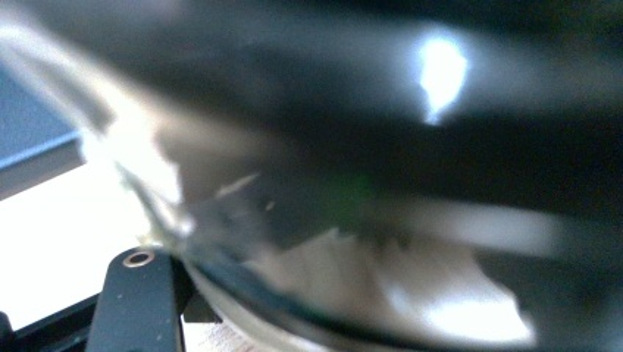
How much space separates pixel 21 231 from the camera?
14.0 centimetres

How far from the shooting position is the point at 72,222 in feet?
0.470

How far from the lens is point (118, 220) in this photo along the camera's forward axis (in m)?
0.135

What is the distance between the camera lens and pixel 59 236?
0.457ft

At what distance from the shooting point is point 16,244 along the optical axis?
0.136m

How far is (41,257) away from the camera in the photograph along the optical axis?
13.4cm

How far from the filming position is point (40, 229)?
14.0cm

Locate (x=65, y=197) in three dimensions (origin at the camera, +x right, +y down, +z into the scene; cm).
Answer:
(-11.6, 1.0, 14.9)

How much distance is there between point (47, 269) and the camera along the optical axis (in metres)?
0.131

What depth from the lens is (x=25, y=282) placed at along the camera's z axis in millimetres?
129
